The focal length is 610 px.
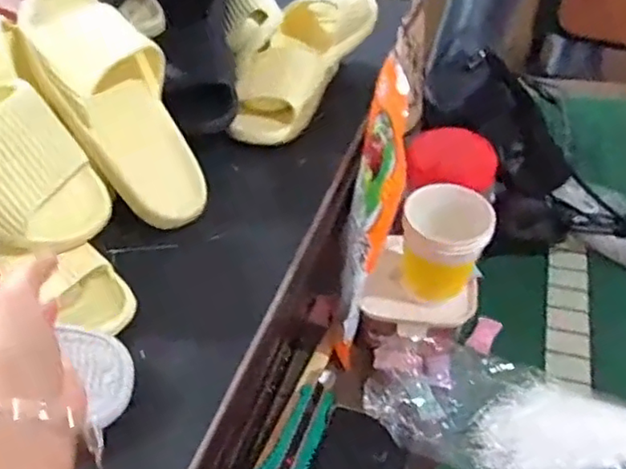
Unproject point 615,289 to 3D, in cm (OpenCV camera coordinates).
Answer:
(31.5, 6.2, 69.7)

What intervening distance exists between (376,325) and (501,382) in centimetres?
12.0

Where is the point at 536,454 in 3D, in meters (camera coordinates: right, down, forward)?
(0.177, 0.181, 0.509)

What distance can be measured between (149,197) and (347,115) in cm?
29.9

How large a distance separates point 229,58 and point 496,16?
1.069m

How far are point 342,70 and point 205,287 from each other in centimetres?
38.7

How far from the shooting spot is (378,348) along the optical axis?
59.9cm

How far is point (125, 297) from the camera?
507mm

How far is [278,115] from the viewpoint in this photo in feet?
2.291

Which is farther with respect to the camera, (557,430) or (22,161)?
(557,430)

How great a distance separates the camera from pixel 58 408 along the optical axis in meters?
0.264

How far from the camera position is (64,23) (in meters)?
0.568

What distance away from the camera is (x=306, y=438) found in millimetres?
527

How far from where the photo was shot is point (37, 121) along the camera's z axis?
46.4cm

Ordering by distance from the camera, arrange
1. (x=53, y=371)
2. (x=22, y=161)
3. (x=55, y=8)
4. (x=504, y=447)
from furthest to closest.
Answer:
(x=55, y=8)
(x=504, y=447)
(x=22, y=161)
(x=53, y=371)

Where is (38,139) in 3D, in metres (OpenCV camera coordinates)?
(-0.218, -0.075, 0.464)

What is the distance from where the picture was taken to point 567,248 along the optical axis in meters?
0.730

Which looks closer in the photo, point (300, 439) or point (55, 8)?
point (300, 439)

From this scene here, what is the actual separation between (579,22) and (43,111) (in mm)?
1370

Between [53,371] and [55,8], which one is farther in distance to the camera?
[55,8]

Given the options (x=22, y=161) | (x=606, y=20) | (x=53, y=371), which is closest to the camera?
(x=53, y=371)

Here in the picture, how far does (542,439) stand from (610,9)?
1264 mm

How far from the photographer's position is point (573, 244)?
0.729 m
